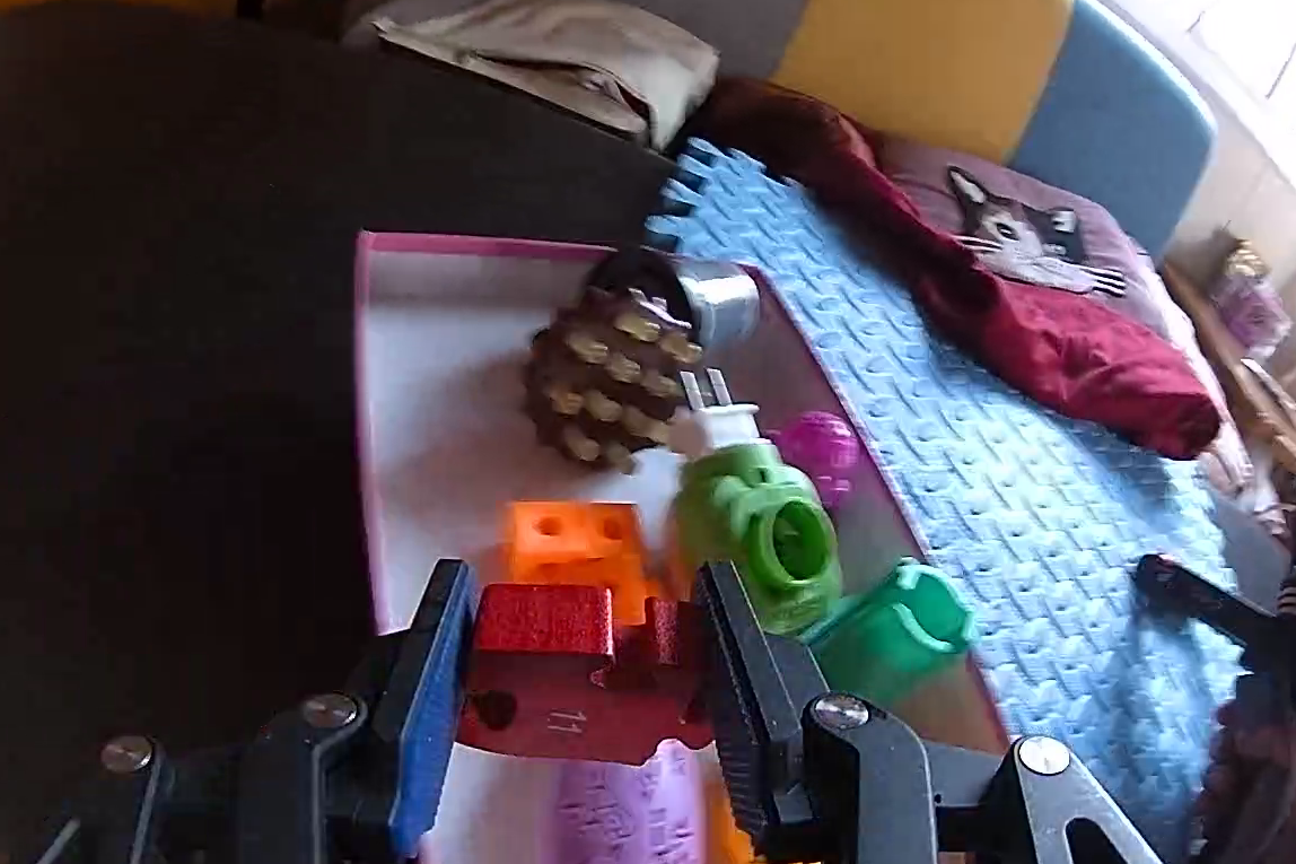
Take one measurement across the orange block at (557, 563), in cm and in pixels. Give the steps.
Real size ≈ 4.0 cm
Edges: (507, 563), (645, 563)
Apparent size = 645 - 507 = 138 px
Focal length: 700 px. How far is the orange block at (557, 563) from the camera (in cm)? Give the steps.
Depth = focal length * real size / apparent size = 700 * 4.0 / 138 = 20.3 cm
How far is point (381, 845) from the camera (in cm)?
6.1
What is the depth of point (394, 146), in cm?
39.0
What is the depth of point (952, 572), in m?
0.271
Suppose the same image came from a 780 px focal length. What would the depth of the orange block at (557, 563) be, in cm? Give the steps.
Depth = focal length * real size / apparent size = 780 * 4.0 / 138 = 22.6 cm
